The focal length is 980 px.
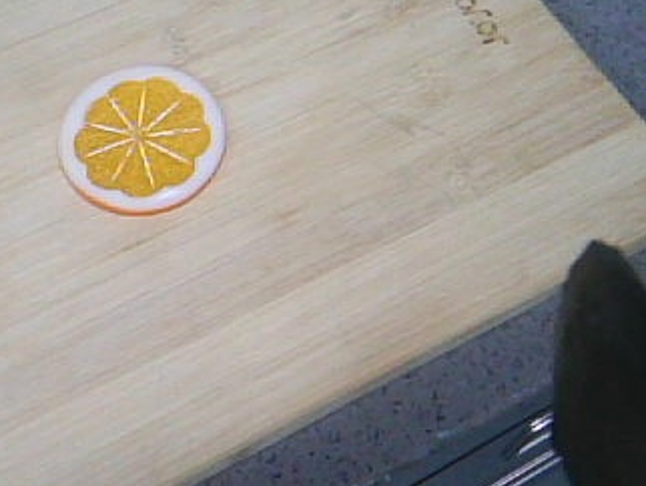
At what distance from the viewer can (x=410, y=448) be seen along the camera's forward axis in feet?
1.007

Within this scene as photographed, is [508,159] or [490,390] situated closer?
[490,390]

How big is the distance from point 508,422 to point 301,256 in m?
0.083

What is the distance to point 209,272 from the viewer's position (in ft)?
1.032

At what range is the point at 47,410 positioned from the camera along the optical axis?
11.52 inches

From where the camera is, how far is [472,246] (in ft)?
1.064

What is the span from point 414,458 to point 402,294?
0.161 ft

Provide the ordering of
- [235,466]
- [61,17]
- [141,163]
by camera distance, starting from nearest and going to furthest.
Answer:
[235,466]
[141,163]
[61,17]

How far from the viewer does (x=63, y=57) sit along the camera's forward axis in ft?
1.134

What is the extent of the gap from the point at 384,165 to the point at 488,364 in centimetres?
7.2

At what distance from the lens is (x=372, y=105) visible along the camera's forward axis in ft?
1.127

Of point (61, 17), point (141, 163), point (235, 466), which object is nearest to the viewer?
point (235, 466)

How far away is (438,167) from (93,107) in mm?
120

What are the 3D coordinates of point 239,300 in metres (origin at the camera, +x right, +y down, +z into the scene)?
(-0.026, 0.018, 0.312)

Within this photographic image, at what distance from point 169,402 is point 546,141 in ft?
0.501

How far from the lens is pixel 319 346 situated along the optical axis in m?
0.307

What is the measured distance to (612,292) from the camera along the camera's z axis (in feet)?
0.319

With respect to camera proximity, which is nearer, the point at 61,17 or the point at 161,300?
the point at 161,300

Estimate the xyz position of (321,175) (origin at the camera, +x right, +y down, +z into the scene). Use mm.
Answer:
(0, -23, 332)

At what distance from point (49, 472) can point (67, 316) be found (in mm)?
47

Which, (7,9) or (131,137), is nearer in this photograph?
(131,137)

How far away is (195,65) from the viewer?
0.347 metres

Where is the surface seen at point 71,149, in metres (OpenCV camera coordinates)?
(-0.085, -0.031, 0.326)
